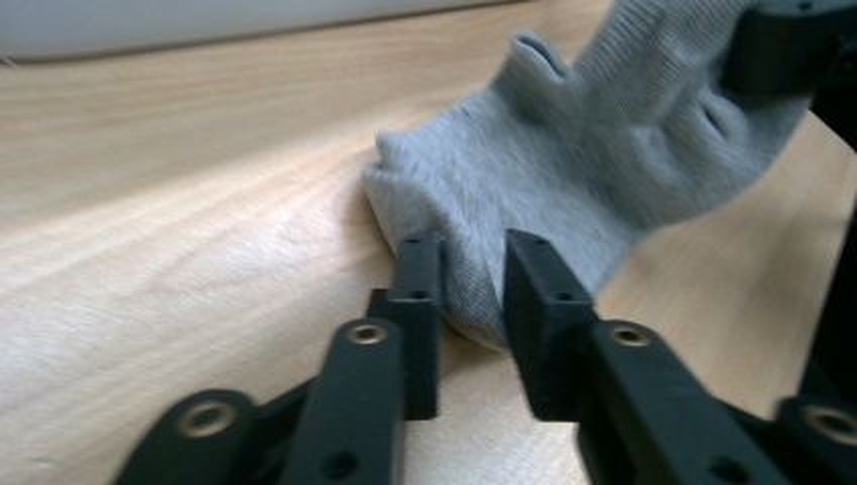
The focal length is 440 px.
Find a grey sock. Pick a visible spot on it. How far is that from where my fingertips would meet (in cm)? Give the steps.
Where the fingertips would meet: pixel (466, 272), depth ≈ 11.4 cm
Grey sock: pixel (597, 148), depth ≈ 13.4 cm
Forward = object depth − fingertip depth = 13.4 − 11.4 = 2.0 cm
Right of the fingertips ≈ 4.2 cm
Down from the fingertips ≈ -3.6 cm
Straight-line distance = √(forward² + right² + down²) = √(2.0² + 4.2² + (-3.6)²) = 5.9 cm
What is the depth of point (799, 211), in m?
0.25
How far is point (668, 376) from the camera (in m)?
0.06
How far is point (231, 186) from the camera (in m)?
0.11
